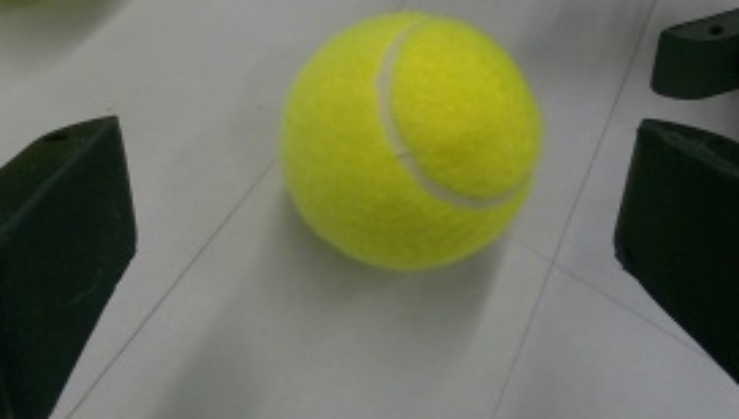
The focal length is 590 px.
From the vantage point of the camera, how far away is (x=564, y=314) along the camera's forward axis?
187mm

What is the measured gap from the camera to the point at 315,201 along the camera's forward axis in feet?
0.465

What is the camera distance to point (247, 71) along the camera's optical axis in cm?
19.9

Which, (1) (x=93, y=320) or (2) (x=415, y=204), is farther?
(2) (x=415, y=204)

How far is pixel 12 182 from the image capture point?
7.3 centimetres

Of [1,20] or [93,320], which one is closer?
[93,320]

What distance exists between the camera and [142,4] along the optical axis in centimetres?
20.1

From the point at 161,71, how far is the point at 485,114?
0.373 feet

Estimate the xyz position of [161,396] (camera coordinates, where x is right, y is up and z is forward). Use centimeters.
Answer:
(-5.2, -4.6, 14.3)

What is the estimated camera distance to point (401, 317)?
0.171 meters

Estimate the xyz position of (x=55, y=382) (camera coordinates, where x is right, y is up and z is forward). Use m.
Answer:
(-0.041, -0.023, 0.074)

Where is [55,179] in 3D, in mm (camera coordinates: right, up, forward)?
(-41, 4, 74)

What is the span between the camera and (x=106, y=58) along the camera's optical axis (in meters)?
0.186

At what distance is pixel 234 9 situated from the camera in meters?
0.212

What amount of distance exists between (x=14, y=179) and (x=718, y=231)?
3.67 inches

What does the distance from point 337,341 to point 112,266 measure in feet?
0.274

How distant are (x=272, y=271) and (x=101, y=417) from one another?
5.7cm

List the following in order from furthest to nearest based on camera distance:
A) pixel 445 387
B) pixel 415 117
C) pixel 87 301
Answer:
pixel 445 387, pixel 415 117, pixel 87 301

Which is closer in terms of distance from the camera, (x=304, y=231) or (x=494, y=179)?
(x=494, y=179)

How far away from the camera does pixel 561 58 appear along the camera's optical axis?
247 millimetres

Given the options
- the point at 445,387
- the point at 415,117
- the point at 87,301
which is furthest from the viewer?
the point at 445,387

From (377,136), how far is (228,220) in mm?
64

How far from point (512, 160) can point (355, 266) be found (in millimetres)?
61
